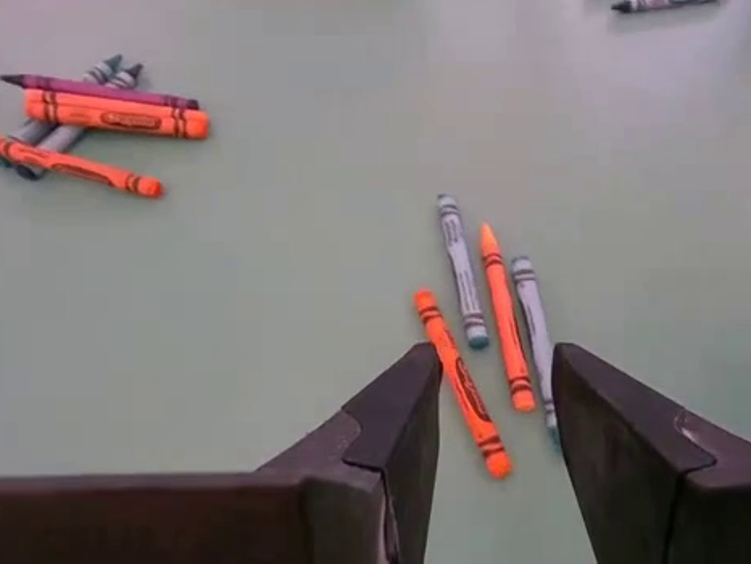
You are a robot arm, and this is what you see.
Prompt: An arm moving in from the image's left side grabs the first object it reaches horizontally. Which is it, the orange crayon near x=469, y=402 or the purple crayon near x=29, y=81?
Options: the purple crayon | the orange crayon
Response: the purple crayon

Prompt: Sweeping upward from the bottom border of the picture, would the purple crayon near x=29, y=81 be reached after the orange crayon near x=469, y=402?
Options: no | yes
Response: yes

Prompt: Were the orange crayon near x=469, y=402 and the purple crayon near x=29, y=81 swapped, would the camera then see the purple crayon near x=29, y=81 to the left or right of the orange crayon near x=469, y=402?
Options: left | right
Response: right

Prompt: If you stood in front of the camera facing into its lens, which hand would be on the side of the blue crayon near x=33, y=131: left or right?
Options: left | right
Response: right

Prompt: If I nudge the blue crayon near x=33, y=131 horizontally to decrease its separation from the gripper, does it move right or left?
Options: left | right
Response: right

